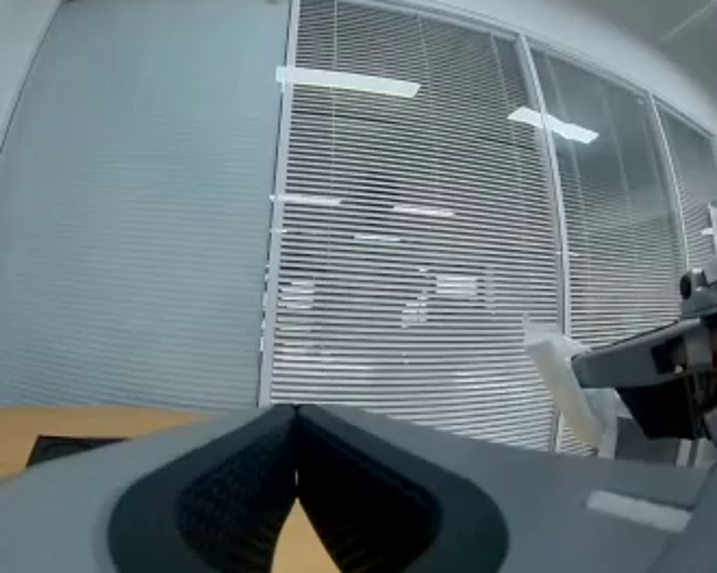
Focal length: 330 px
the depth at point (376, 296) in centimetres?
approx. 109 centimetres

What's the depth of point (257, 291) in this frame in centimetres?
approx. 98 centimetres

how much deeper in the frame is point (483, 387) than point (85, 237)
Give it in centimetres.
approx. 33 centimetres

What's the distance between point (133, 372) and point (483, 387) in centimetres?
approx. 117 centimetres

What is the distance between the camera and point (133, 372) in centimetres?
approx. 86 centimetres

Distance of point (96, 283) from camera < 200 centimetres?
yes

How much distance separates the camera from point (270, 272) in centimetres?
approx. 99 centimetres

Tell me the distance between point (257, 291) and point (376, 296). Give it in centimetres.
approx. 39 centimetres

